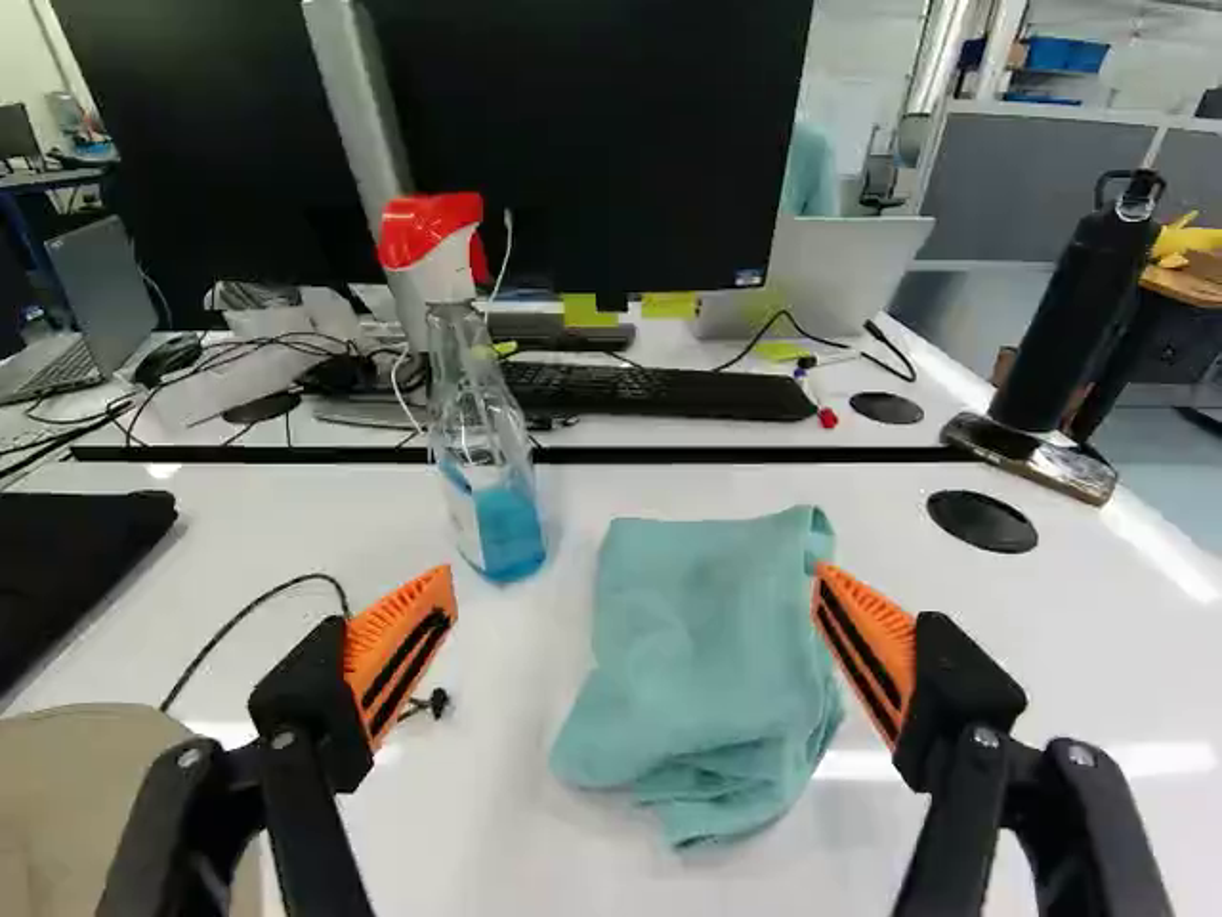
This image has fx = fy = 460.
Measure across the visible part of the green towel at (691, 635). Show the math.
Real size ≈ 21.9 cm
Endpoints: (685, 522), (702, 841)
Apparent size = sqrt((702 - 685)^2 + (841 - 522)^2) = 319 px
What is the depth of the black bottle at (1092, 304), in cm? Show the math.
Real size ≈ 8.5 cm
Endpoints: (1049, 284), (1125, 320)
Apparent size = sqrt((1125 - 1049)^2 + (320 - 284)^2) = 84 px
Distance = focal length * real size / apparent size = 460 * 8.5 / 84 = 46.5 cm
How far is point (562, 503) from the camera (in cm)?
45.3
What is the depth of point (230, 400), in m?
0.569
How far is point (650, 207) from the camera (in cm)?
51.4
